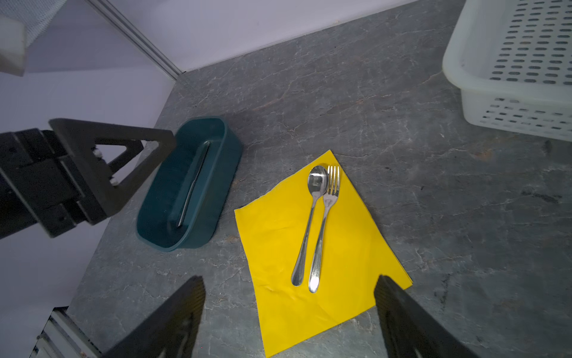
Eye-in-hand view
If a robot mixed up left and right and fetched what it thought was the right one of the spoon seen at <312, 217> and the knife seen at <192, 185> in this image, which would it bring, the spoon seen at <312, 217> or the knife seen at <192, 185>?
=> the knife
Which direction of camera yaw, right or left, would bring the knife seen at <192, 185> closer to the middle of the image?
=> left
